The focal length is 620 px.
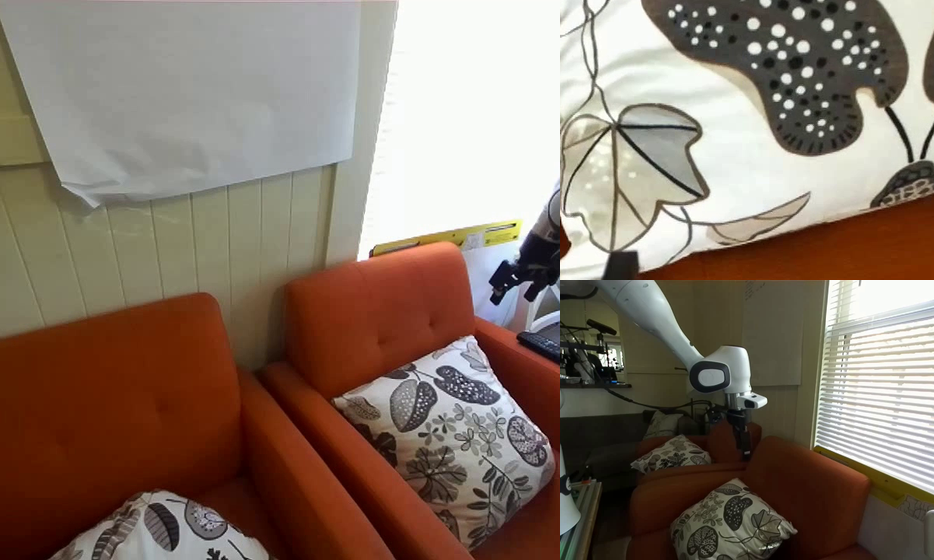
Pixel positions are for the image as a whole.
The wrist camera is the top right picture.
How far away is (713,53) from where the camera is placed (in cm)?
37.5

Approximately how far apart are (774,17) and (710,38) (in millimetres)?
39

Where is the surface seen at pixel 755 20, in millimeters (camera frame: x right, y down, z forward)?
(4, -70, 371)

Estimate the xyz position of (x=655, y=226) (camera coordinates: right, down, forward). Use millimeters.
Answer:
(-60, 57, 398)

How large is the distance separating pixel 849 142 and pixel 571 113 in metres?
0.183

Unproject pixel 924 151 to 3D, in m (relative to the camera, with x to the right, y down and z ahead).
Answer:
(0.113, 0.008, 0.412)

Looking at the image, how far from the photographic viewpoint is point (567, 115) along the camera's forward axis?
41.2cm

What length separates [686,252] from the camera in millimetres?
429

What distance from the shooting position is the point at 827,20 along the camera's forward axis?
37.0 centimetres

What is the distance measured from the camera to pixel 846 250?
0.461 meters

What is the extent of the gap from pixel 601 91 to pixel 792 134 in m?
0.125

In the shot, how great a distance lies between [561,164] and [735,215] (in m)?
0.123

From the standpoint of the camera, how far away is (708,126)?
0.382 meters

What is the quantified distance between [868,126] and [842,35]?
59 mm

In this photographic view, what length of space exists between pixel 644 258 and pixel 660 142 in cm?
8.6

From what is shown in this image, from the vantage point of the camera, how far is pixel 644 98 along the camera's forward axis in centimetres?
38.5

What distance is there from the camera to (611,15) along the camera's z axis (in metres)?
0.386

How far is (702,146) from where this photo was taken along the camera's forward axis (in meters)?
0.385
